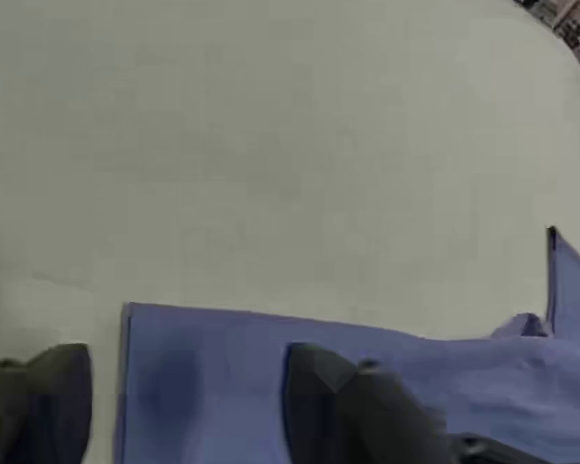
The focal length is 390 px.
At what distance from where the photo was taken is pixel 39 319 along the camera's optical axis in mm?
133

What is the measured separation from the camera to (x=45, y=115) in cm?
16.7

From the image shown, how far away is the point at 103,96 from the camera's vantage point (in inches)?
7.40

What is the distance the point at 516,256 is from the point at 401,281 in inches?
5.39

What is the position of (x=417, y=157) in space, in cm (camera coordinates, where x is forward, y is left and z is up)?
(28.2, -9.5, 5.1)

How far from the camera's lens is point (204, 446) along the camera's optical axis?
145 millimetres

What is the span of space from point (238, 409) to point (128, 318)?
0.198 ft

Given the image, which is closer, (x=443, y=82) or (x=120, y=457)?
(x=120, y=457)

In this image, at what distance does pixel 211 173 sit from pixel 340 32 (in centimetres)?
20.6

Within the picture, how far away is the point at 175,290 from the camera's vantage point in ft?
0.544

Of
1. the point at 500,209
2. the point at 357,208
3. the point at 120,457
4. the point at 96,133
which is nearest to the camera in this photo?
the point at 120,457

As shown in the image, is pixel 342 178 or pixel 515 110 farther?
pixel 515 110

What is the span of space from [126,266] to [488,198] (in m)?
0.279

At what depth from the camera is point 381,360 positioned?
0.643 feet

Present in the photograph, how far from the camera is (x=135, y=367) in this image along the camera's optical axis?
0.474 feet

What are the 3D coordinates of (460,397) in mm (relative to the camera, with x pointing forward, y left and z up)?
(211, -103, -96)

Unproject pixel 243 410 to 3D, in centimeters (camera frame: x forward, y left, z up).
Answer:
(15.9, 1.6, -7.6)

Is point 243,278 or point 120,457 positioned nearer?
point 120,457

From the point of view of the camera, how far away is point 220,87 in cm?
22.7

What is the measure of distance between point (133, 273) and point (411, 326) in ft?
0.497

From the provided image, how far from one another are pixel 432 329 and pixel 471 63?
34.4 centimetres

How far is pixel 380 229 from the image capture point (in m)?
0.235

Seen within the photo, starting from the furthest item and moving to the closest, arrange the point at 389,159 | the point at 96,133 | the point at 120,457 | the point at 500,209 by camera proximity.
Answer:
the point at 500,209 > the point at 389,159 > the point at 96,133 > the point at 120,457
